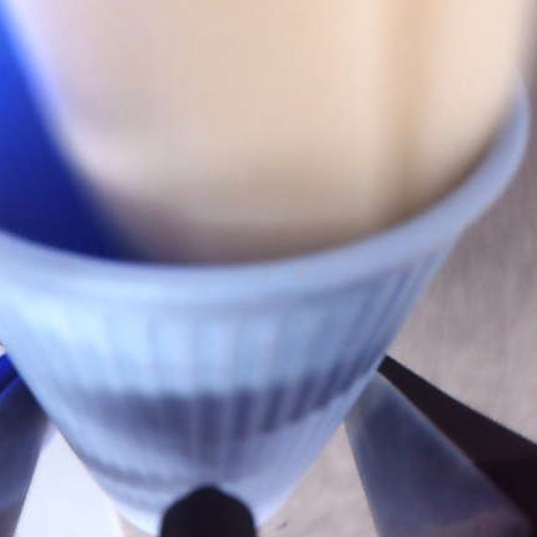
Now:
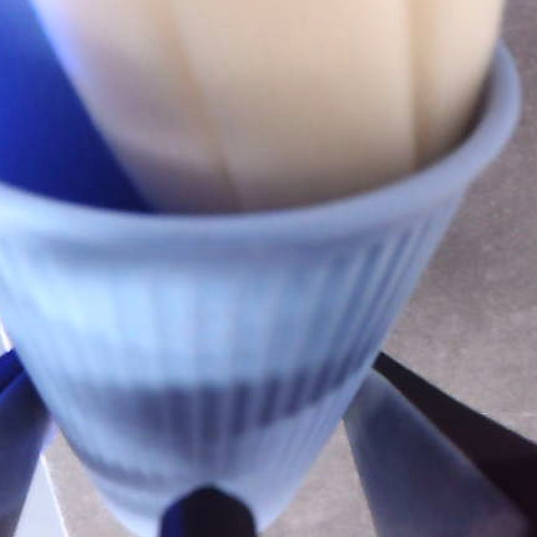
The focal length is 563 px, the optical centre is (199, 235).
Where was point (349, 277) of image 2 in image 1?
moved
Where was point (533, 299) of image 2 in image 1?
out of view
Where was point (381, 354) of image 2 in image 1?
on the gripper
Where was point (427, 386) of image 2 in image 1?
on the gripper
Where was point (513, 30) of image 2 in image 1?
out of view
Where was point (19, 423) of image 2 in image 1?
on the gripper
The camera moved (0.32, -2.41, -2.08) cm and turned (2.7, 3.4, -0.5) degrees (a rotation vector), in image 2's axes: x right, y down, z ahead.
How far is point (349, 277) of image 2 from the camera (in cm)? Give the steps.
Same point in image 1: it moved, so can't triangulate
Estimated depth ≈ 6.2 cm
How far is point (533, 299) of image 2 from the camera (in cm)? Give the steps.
Same point in image 1: out of view, so can't triangulate
Estimated depth ≈ 25.7 cm
